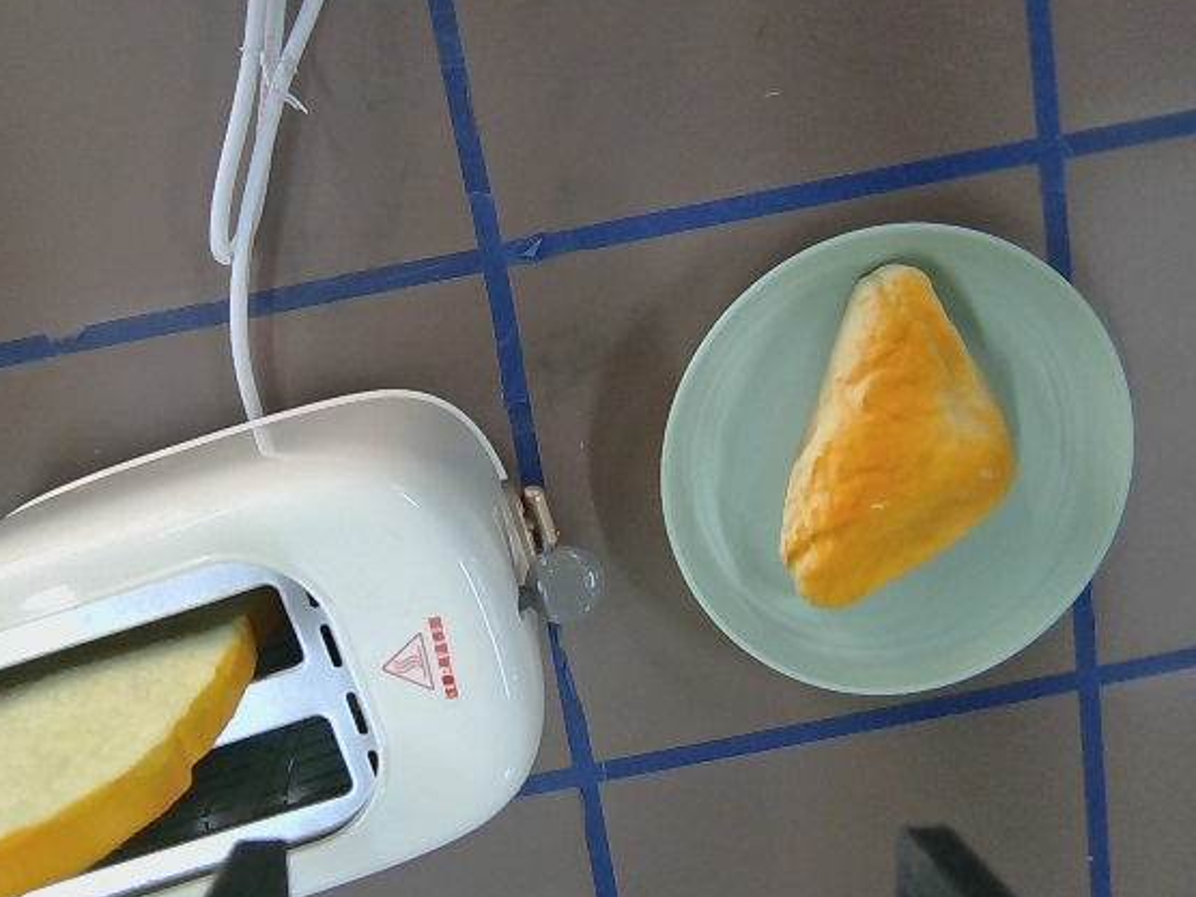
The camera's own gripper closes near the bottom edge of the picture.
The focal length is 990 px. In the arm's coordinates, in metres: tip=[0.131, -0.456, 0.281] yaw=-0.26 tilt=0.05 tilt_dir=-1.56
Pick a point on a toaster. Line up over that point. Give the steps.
Toaster: pixel (386, 728)
Going straight down, the gripper lands at: (546, 615)
Offset right in the image ~ -0.048 m
Offset up in the image ~ -0.026 m
Image right, in the arm's axes = (cos(yaw), sin(yaw)) = (cos(-0.26), sin(-0.26)) = (0.966, -0.257)
Image up, in the arm's axes = (-sin(yaw), cos(yaw)) = (0.257, 0.966)
Move = offset right * image right + offset up * image up = -0.048 * (0.966, -0.257) + (-0.026) * (0.257, 0.966) = (-0.053, -0.013) m
New position = tip + move = (0.131, -0.456) + (-0.053, -0.013) = (0.078, -0.469) m
Distance to move = sqrt((-0.053)**2 + (-0.013)**2) = 0.055 m
Already lined up (within 0.02 m)? 0.055 >= 0.02, so no
